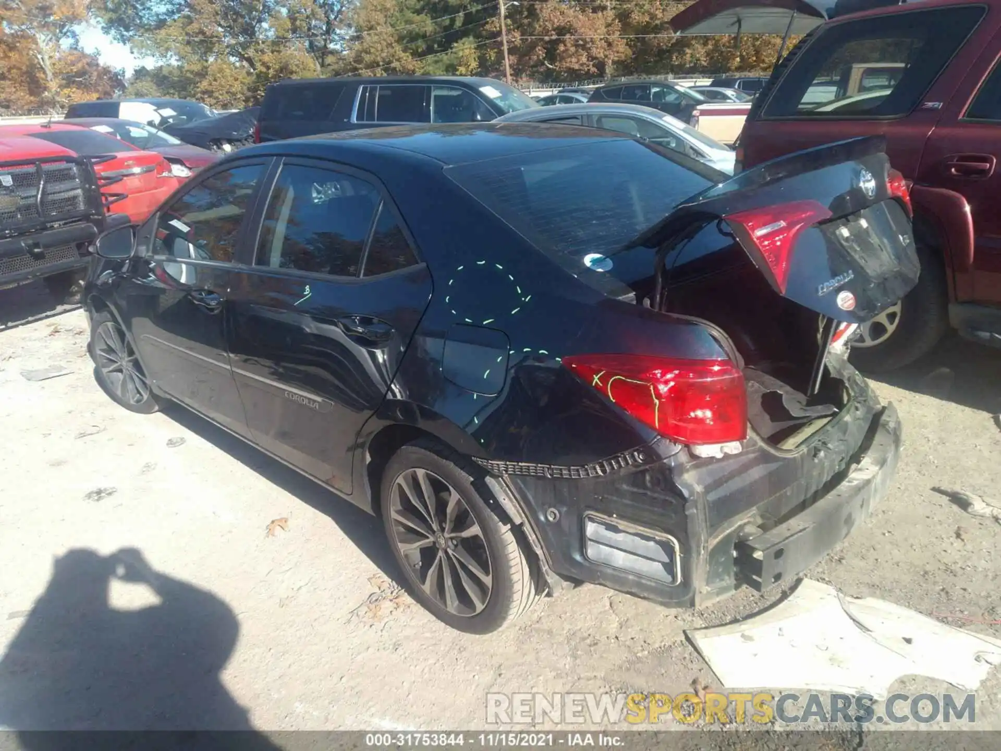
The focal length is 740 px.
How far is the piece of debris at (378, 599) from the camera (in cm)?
304.7
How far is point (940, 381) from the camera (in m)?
4.35
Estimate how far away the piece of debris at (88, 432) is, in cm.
476.2
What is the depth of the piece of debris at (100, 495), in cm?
400.8
